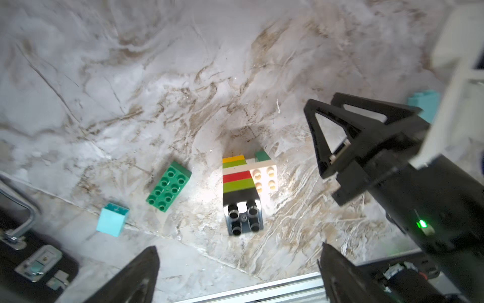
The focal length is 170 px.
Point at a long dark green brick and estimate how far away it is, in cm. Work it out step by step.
Pixel: (169, 190)
Edges: (155, 207), (183, 166)
Size in pixels = sqrt((183 - 155)^2 + (207 - 166)^2) = 50 px
Real size: about 6.8 cm
Depth = focal length * real size / size in pixels = 170 * 6.8 / 50 = 23.1 cm
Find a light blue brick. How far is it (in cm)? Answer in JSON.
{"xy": [112, 220], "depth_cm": 24.6}
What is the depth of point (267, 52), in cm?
21.4
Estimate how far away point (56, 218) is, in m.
0.253
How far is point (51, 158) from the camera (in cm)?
22.8
